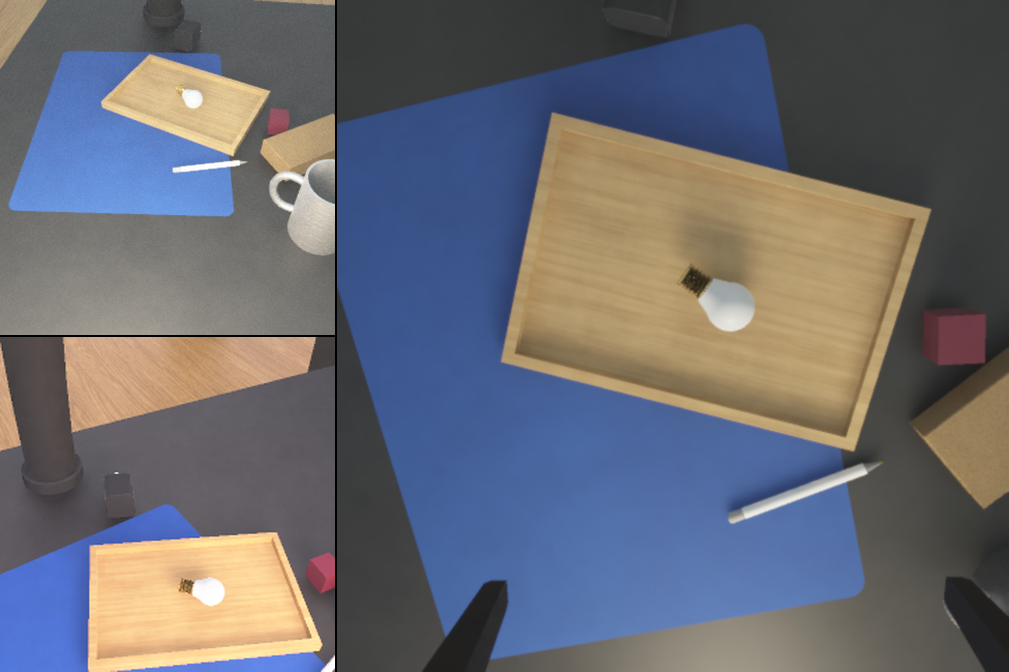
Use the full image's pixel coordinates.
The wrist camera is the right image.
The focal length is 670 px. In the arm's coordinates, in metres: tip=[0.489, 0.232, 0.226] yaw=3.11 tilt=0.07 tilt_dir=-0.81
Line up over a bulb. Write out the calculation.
Bulb: pixel (720, 299)
Going straight down, the gripper lands at: (709, 315)
Offset right in the picture ≈ 0.007 m
Offset up in the picture ≈ 0.015 m
Picture right, in the arm's axes = (cos(yaw), sin(yaw)) = (cos(3.11), sin(3.11)) = (-1.000, 0.032)
Picture up, in the arm's axes = (-sin(yaw), cos(yaw)) = (-0.032, -1.000)
Move = offset right × picture right + offset up × picture up = 0.007 × (-1.000, 0.032) + 0.015 × (-0.032, -1.000) = (-0.007, -0.015) m
Target = tip + move = (0.489, 0.232) + (-0.007, -0.015) = (0.482, 0.217) m
Length of the move = √((-0.007)² + (-0.015)²) = 0.017 m
Lined up before the move (within 0.02 m)? 0.017 < 0.02, so yes
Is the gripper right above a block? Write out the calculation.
Block: pixel (954, 337)
Going straight down, the gripper lands at: (709, 315)
Offset right in the picture ≈ 0.149 m
Offset up in the picture ≈ -0.008 m
Picture right, in the arm's axes = (cos(yaw), sin(yaw)) = (cos(3.11), sin(3.11)) = (-1.000, 0.032)
Picture up, in the arm's axes = (-sin(yaw), cos(yaw)) = (-0.032, -1.000)
Move = offset right × picture right + offset up × picture up = 0.149 × (-1.000, 0.032) + (-0.008) × (-0.032, -1.000) = (-0.149, 0.013) m
Target = tip + move = (0.489, 0.232) + (-0.149, 0.013) = (0.340, 0.245) m
Length of the move = √((-0.149)² + 0.013²) = 0.150 m
Lined up (within 0.02 m)? 0.150 ≥ 0.02, so no
